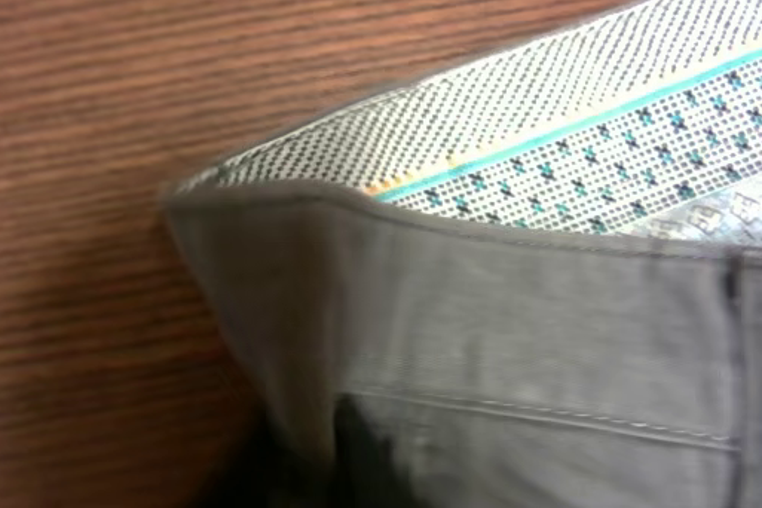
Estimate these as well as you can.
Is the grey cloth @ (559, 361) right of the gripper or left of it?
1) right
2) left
1) right
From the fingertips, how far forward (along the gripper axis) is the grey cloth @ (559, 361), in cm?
0.8 cm
